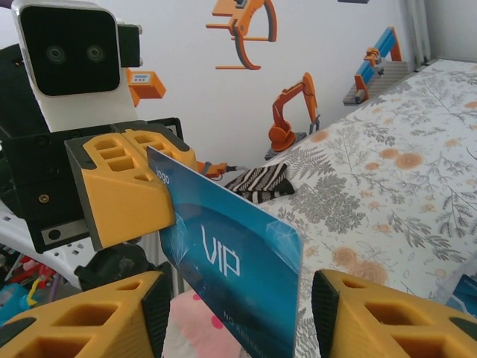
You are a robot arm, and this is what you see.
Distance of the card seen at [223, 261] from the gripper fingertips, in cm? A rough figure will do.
1 cm
